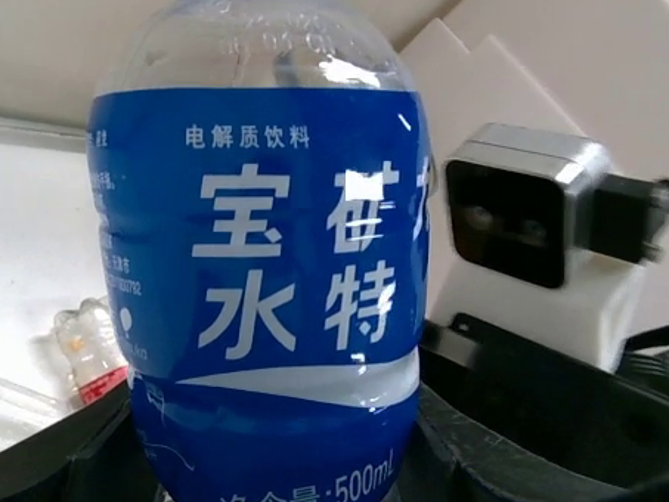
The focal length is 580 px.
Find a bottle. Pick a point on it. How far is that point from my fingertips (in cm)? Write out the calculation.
Where the fingertips would meet: pixel (279, 374), depth ≈ 14.9 cm
Bottle: pixel (257, 133), depth ≈ 7.5 cm
Ahead = object depth − fingertip depth = 7.5 − 14.9 = -7.4 cm
Right of the fingertips ≈ 0.0 cm
Down from the fingertips ≈ -3.9 cm
Total distance = √(ahead² + right² + down²) = √((-7.4)² + 0.0² + (-3.9)²) = 8.4 cm
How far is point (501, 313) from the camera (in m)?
0.19
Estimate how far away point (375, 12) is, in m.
0.77
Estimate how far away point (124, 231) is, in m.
0.08
